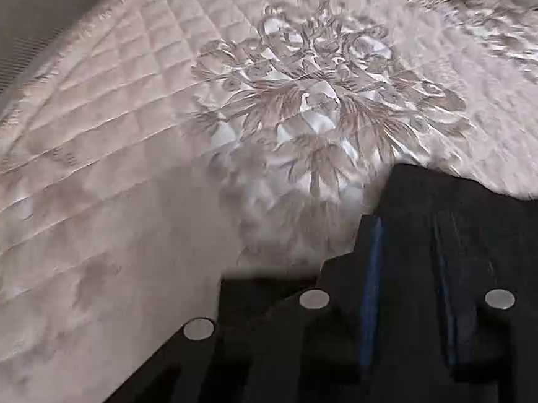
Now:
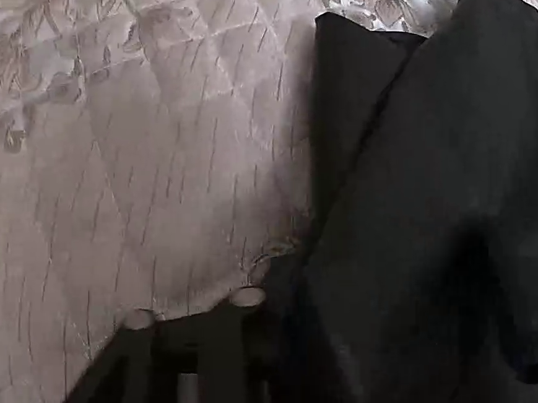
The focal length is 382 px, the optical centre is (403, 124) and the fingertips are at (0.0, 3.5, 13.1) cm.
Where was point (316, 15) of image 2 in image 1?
[222, 272]
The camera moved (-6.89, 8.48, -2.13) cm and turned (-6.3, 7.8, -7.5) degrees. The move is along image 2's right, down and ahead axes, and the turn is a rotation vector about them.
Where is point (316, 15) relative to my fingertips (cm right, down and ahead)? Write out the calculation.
In image 1: (222, 272)
Lens distortion: too large to triangulate
Estimated depth ≈ 17.6 cm
Right of the camera ≈ -4.2 cm
Down from the camera ≈ -5.2 cm
From the fingertips = (right, down, depth) − fingertips = (-4.2, -5.2, 17.6) − (0.0, 3.5, 13.1) = (-4.2, -8.7, 4.5) cm
If I closed now, would that point be between the fingertips? no
